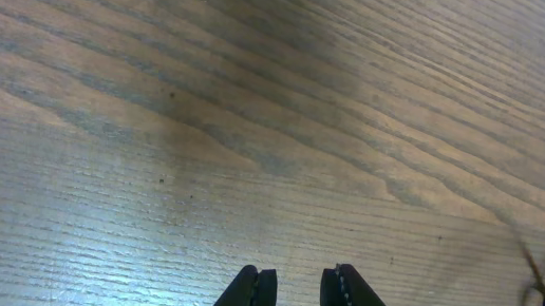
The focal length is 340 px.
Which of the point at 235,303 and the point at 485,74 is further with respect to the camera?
the point at 485,74

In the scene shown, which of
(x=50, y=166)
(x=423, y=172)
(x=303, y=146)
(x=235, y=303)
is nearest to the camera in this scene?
(x=235, y=303)

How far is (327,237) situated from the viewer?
19.4 cm

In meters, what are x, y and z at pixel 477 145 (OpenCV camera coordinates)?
(0.141, -0.006, 0.225)

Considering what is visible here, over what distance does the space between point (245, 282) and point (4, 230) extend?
13.2 centimetres

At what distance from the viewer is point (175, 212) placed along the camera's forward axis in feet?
0.567

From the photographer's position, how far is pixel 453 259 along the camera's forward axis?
21.8 cm

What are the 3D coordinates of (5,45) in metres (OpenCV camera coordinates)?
(-0.115, -0.046, 0.156)

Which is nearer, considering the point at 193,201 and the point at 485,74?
the point at 193,201

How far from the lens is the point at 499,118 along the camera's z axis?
0.231 metres

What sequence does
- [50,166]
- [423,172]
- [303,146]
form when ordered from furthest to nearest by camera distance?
[423,172] > [303,146] > [50,166]

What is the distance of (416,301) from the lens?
21.0 centimetres

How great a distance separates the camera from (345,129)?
199 mm

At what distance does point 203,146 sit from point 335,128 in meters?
0.075

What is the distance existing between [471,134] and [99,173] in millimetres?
224

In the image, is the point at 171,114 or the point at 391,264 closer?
the point at 171,114

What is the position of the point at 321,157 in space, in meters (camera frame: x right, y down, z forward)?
(0.028, 0.003, 0.194)

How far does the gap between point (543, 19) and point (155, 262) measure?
1.020 ft

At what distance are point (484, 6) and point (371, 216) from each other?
0.547 feet

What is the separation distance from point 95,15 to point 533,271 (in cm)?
32.3

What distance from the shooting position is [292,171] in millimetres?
189

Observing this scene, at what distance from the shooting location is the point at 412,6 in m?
0.212

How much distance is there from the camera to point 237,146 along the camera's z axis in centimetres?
18.2
